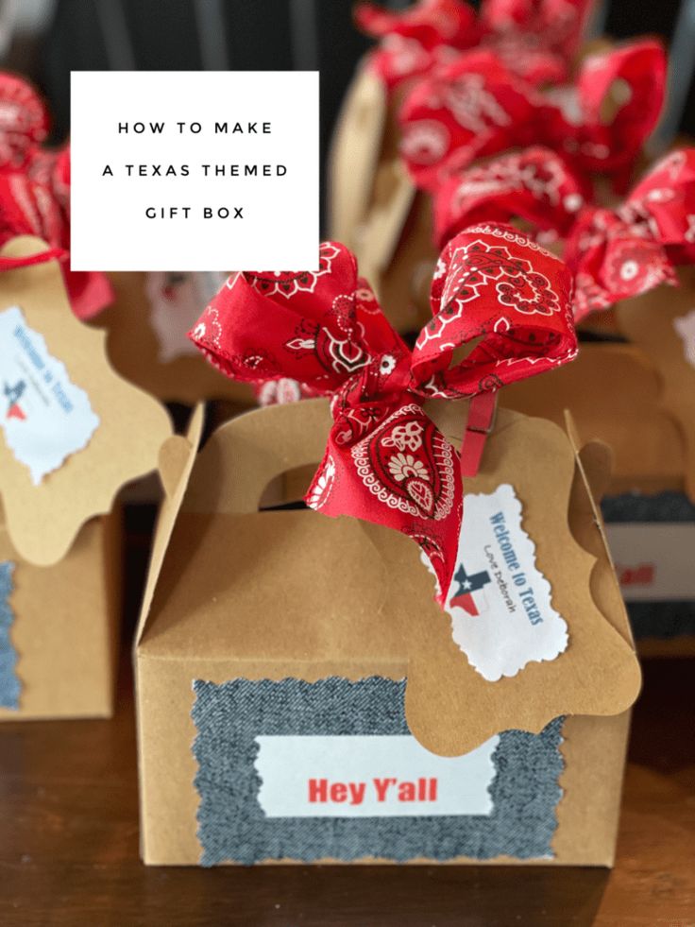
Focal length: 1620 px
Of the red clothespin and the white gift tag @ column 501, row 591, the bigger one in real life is the white gift tag.
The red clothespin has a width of 11 mm.
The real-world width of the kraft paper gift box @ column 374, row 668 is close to 214 mm.
